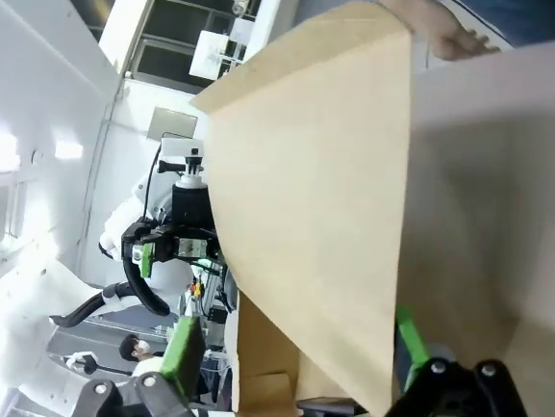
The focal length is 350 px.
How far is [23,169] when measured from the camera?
2.65 m

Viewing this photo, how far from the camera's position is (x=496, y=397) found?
0.245ft

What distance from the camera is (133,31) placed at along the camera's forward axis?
16.469 ft

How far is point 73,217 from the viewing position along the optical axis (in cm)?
470.0

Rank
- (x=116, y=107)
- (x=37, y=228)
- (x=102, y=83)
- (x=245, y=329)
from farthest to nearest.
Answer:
(x=116, y=107)
(x=102, y=83)
(x=37, y=228)
(x=245, y=329)

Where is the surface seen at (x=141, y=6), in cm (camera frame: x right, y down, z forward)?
(-232.9, -350.1, 497.1)

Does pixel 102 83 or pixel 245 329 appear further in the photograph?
pixel 102 83

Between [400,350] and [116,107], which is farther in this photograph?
[116,107]

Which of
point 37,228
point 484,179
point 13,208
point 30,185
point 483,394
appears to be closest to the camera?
point 483,394

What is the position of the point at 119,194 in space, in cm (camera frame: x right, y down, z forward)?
(-271.3, -26.1, 555.8)

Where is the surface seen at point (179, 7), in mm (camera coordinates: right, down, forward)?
(-1719, -3551, 5244)

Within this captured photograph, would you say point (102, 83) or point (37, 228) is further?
point (102, 83)

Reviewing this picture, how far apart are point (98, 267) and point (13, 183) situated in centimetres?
348.7

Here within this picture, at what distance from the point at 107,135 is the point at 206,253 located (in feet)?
19.21

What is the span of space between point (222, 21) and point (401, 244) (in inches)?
245.70

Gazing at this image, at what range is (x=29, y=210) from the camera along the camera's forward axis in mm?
3030

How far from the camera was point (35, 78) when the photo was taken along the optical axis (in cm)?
241.3

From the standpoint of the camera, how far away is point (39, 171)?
10.216 feet

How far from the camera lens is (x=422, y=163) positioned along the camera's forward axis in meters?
0.30

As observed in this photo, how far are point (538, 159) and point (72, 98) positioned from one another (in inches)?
173.17

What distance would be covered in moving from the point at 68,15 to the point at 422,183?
3628mm

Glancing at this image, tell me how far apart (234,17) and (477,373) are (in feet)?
20.96

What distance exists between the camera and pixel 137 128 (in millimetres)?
5456
